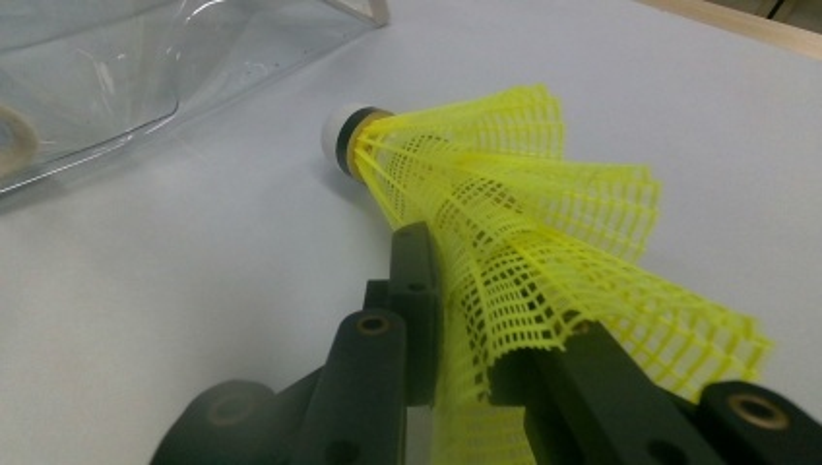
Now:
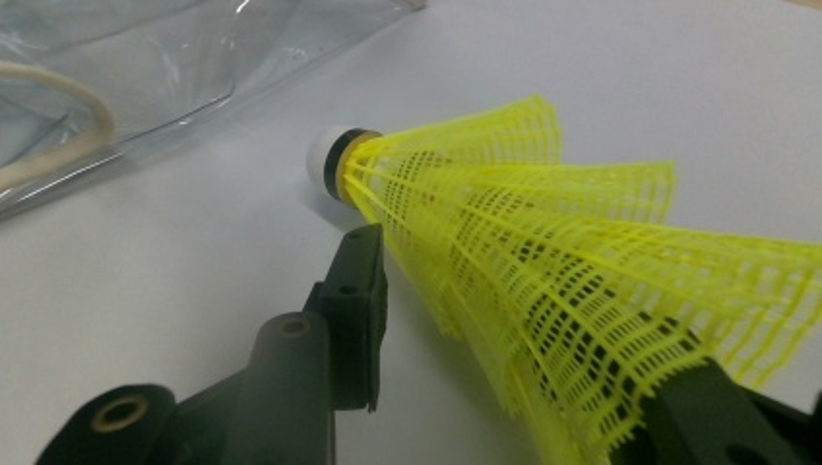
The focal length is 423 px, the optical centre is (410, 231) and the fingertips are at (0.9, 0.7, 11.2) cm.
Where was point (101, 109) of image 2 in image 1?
[20, 126]
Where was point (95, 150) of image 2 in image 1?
[15, 170]
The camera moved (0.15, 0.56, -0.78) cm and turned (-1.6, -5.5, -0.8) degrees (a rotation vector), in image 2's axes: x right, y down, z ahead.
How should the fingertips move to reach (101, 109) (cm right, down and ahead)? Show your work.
Same point in image 1: (20, 126)
Lens distortion: small, but the point shifts too little to triangulate reliably
Estimated depth ≈ 15.8 cm
Right of the camera ≈ -11.7 cm
Down from the camera ≈ -4.6 cm
From the fingertips = (right, down, depth) - fingertips = (-11.7, -4.6, 15.8) - (0.9, 0.7, 11.2) = (-12.6, -5.3, 4.6) cm
Between the fingers? no
